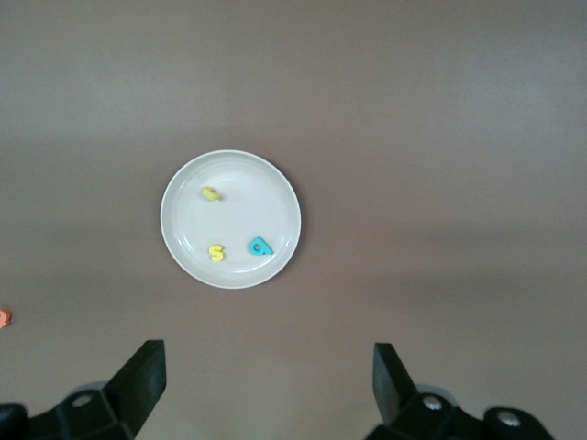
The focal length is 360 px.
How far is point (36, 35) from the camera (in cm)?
48.2
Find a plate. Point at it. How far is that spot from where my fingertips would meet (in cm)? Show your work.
Where the fingertips would meet: at (272, 350), depth ≈ 16.4 cm
Plate: at (258, 205), depth ≈ 51.3 cm
Forward = object depth - fingertip depth = 51.3 - 16.4 = 34.9 cm
Right of the fingertips ≈ -4.3 cm
Down from the fingertips ≈ -8.2 cm
Total distance = √(forward² + right² + down²) = √(34.9² + (-4.3)² + (-8.2)²) = 36.1 cm
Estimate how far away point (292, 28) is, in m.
0.468
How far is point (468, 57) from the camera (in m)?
0.467
